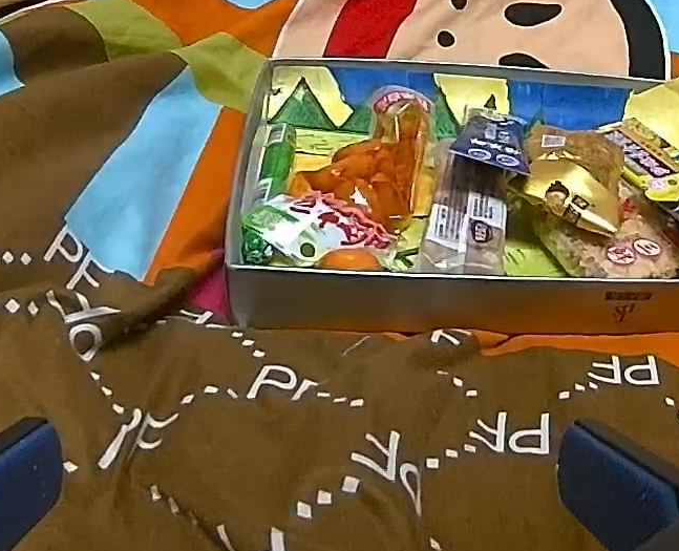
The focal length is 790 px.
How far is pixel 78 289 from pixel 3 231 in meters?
0.042

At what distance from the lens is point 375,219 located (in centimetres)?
39.2

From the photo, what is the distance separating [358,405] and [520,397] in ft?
0.284

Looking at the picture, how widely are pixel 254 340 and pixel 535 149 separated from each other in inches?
8.58

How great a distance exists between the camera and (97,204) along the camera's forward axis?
0.345 m

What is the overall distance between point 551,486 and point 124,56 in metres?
0.377

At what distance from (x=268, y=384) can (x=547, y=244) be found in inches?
7.45

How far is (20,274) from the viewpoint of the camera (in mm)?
291

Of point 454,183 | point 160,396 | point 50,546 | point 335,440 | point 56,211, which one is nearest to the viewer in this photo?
point 50,546

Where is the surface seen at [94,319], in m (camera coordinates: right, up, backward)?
(-0.092, -0.017, -0.284)

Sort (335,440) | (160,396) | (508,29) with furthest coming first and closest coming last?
1. (508,29)
2. (160,396)
3. (335,440)

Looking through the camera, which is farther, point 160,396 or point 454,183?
point 454,183

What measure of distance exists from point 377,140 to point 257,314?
141 millimetres

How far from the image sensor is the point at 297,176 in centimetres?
40.8

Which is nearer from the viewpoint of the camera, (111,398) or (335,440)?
(335,440)

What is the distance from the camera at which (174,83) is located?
1.541ft

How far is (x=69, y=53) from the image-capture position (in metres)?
0.436

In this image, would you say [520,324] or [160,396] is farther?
[520,324]

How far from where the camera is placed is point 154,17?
52.4 centimetres

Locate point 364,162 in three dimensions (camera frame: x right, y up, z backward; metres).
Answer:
(0.014, 0.060, -0.413)

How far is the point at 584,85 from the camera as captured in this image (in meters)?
0.534

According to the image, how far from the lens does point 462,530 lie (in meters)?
0.229

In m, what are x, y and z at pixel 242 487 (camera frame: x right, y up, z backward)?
(-0.027, -0.061, -0.217)
